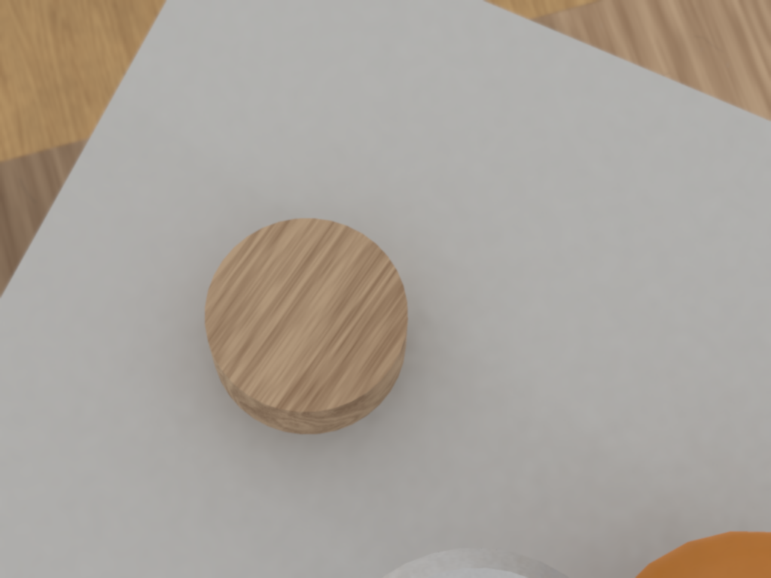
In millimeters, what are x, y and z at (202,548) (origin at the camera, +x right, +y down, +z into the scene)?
(-43, 61, 440)

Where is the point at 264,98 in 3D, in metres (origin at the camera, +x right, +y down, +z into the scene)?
(-0.031, -0.049, 0.476)

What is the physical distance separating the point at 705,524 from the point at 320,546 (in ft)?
0.300

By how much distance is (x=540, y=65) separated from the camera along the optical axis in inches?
18.87

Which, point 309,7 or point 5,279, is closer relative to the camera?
point 309,7

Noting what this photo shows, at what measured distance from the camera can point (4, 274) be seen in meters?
1.143

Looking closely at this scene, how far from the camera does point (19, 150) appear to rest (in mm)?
2015

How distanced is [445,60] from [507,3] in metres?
1.621

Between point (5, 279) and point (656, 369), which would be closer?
point (656, 369)

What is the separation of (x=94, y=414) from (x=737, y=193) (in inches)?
6.63

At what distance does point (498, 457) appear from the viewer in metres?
0.447

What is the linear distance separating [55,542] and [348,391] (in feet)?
0.258

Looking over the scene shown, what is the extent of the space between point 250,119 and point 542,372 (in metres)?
0.098

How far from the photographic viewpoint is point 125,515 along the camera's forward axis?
44.2cm

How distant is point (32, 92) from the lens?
80.17 inches

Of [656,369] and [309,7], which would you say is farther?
[309,7]

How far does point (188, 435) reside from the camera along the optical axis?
0.448 m

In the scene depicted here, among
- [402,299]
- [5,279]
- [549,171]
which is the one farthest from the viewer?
[5,279]

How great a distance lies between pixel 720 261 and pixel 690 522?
6.6 centimetres

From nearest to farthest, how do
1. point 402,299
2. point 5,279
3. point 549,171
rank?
point 402,299, point 549,171, point 5,279

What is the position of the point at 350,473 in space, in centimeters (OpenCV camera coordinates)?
(-0.8, 4.4, 44.5)

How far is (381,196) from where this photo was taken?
0.468m

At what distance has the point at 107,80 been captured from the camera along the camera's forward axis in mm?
2041
